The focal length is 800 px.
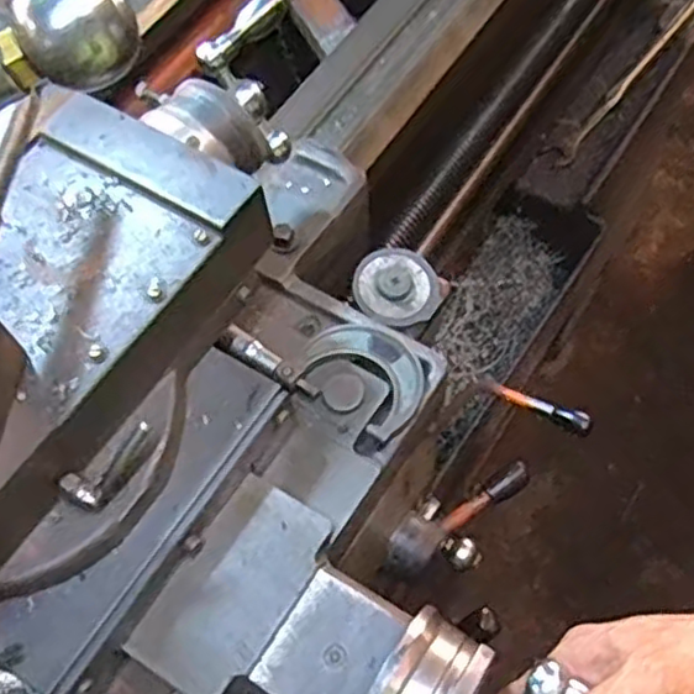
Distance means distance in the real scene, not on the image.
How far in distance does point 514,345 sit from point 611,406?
503 mm

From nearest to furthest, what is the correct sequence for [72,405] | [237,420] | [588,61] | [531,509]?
[72,405], [237,420], [588,61], [531,509]

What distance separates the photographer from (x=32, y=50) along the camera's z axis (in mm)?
224

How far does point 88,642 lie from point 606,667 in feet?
0.828

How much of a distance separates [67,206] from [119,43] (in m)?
0.220

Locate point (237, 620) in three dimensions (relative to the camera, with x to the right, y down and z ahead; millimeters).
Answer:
(-56, 141, 407)

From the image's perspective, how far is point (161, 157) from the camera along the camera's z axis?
43.9 cm

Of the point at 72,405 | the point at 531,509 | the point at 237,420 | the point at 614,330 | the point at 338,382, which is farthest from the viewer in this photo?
the point at 614,330

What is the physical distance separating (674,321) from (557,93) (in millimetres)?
635

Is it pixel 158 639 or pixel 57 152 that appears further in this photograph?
pixel 57 152

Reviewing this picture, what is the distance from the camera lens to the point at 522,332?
108.0 cm

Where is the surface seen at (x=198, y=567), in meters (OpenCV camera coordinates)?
(-0.079, 0.117, 0.422)

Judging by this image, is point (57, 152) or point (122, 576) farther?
point (57, 152)

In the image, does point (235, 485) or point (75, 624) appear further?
point (235, 485)

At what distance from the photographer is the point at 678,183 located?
1.691 meters

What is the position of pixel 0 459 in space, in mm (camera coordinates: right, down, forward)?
(-153, 50, 359)

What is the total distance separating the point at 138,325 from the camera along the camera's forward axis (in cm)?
39.8

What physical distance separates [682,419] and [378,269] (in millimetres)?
1080

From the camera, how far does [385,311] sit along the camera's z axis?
54.4cm

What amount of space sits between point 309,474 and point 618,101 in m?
0.881

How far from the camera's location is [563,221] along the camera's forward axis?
1.080 metres

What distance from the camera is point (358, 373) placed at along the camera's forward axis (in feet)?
1.612

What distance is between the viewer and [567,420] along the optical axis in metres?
0.783
